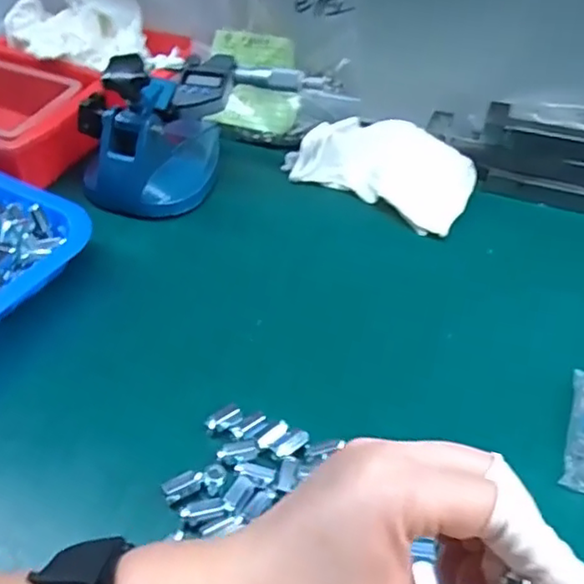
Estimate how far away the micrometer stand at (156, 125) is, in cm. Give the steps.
Edge pixels: (135, 53), (136, 217)
Physical span: about 13.9 cm
Span in pixels = sqrt((136 - 135)^2 + (217 - 53)^2) = 164 px
Focal length: about 620 px
Depth = focal length * physical span / span in pixels = 620 * 13.9 / 164 = 52.5 cm
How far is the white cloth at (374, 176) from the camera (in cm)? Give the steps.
Edge pixels: (303, 137), (466, 205)
Physical span: about 15.5 cm
Span in pixels = sqrt((466 - 303)^2 + (205 - 137)^2) = 177 px
Depth = focal length * physical span / span in pixels = 620 * 15.5 / 177 = 54.3 cm
